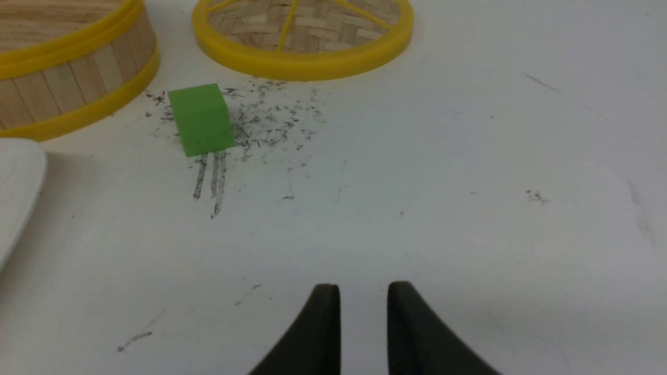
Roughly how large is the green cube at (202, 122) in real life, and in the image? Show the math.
Real size ~ 4.6 cm
Edges: (194, 87), (210, 151)
Size in pixels = sqrt((210 - 194)**2 + (151 - 87)**2) = 66 px
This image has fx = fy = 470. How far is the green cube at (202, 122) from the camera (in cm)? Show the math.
Distance = focal length * real size / size in pixels = 470 * 4.6 / 66 = 32.8 cm
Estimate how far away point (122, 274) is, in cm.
26.0
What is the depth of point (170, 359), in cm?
22.4
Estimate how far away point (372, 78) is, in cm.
41.6
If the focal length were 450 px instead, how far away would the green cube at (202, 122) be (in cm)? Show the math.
Distance = focal length * real size / size in pixels = 450 * 4.6 / 66 = 31.4 cm
